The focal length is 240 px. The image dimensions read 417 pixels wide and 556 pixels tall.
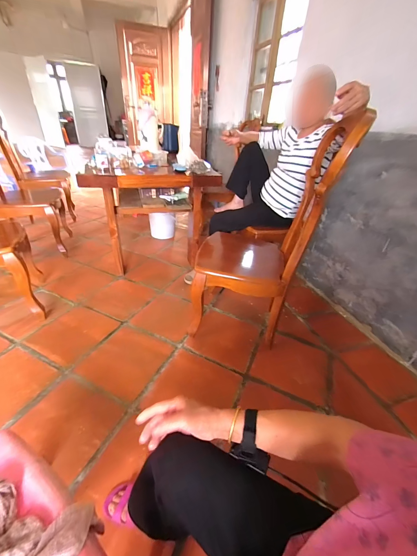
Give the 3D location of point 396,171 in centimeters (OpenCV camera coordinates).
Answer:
(84.9, -47.9, 106.5)

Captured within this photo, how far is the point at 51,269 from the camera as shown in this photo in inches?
62.68

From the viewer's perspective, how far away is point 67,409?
0.872 meters

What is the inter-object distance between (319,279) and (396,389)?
76.0cm

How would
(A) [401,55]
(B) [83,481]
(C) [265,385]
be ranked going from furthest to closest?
(A) [401,55] → (C) [265,385] → (B) [83,481]

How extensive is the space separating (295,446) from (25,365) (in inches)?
44.76

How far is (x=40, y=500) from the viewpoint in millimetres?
452

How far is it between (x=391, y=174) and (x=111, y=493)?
64.47 inches

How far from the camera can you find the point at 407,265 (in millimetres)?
1126

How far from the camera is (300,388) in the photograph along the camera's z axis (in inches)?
42.70

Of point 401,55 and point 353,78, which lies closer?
point 401,55

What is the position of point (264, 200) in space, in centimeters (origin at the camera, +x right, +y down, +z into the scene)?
(35.7, -49.8, 151.2)

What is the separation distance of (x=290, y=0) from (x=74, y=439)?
281.0 cm

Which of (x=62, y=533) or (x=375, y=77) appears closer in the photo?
(x=62, y=533)

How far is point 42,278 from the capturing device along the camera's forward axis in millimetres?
1512

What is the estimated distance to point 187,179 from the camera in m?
1.340

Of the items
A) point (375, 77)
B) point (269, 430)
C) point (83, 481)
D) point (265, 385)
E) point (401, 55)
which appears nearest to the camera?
point (269, 430)

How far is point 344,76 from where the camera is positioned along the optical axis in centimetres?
141.6

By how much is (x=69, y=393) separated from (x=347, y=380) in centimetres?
118.3

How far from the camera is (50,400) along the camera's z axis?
0.885 metres

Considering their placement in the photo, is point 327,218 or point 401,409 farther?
point 327,218

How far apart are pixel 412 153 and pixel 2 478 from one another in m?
1.734

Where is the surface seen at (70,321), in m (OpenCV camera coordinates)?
(-0.720, 0.227, 1.235)
